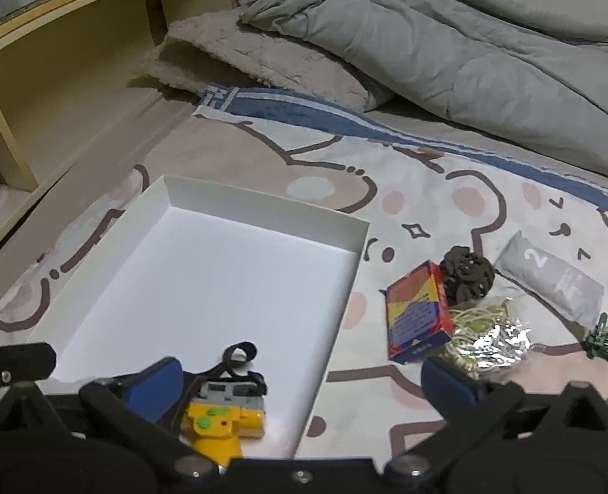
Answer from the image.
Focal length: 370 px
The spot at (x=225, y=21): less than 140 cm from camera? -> Yes.
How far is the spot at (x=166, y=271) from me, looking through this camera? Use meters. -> 0.404 m.
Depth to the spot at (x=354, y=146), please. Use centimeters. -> 54.9 cm.
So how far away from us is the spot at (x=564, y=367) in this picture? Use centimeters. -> 29.8 cm.
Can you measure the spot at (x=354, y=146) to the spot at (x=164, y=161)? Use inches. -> 11.3 in.
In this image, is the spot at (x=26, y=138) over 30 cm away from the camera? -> Yes.
